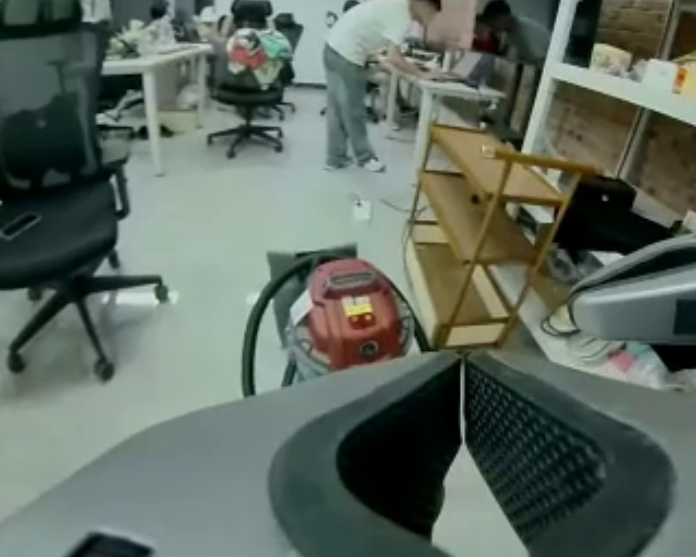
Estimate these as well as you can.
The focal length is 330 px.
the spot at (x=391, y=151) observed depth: 287 cm
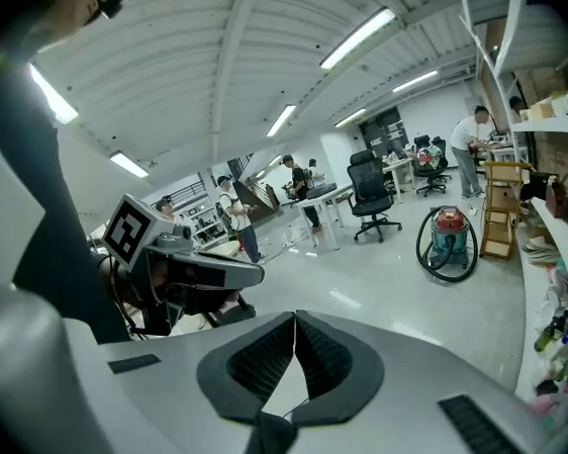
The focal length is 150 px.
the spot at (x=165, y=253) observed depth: 14 cm
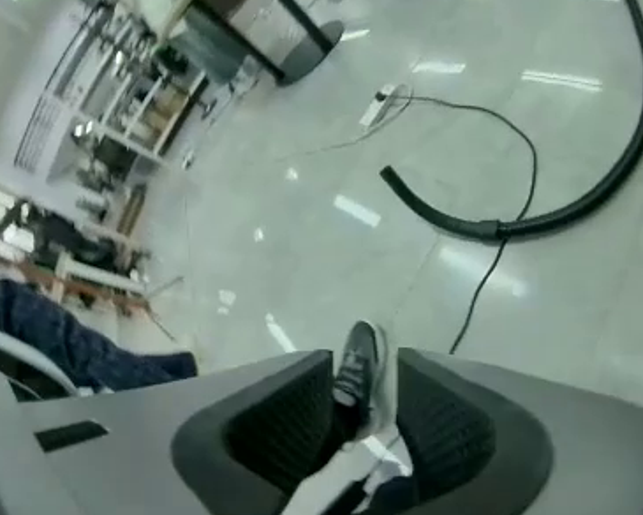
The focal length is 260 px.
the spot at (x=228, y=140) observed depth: 183 cm
